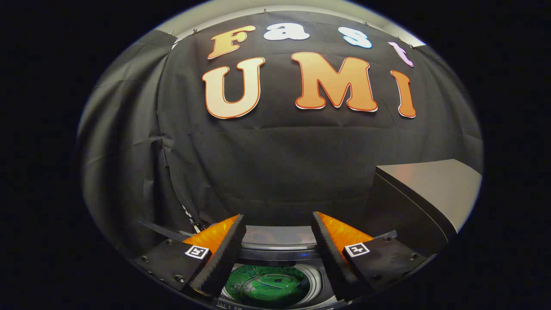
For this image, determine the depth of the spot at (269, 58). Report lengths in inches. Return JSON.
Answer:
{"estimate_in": 18.1}
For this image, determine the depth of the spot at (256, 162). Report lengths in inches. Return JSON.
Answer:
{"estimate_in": 23.0}
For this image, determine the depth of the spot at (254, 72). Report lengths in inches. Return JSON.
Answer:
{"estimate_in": 19.0}
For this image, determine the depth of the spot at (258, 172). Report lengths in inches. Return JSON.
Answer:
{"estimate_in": 23.4}
